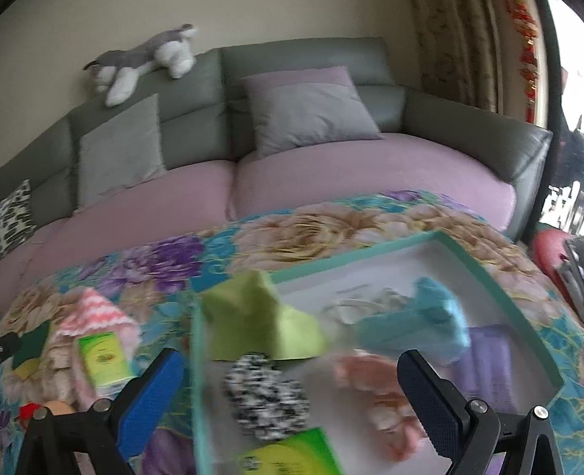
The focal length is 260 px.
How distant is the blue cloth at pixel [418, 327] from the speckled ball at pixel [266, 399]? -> Straight line: 12.1 centimetres.
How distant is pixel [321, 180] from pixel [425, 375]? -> Straight line: 50.6 centimetres.
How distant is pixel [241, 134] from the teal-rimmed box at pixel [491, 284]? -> Straight line: 95.0 centimetres.
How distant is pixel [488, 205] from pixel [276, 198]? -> Straight line: 55.7 centimetres.
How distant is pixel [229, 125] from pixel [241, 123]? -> Straight line: 5.2 centimetres.
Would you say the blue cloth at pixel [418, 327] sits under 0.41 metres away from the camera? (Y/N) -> Y
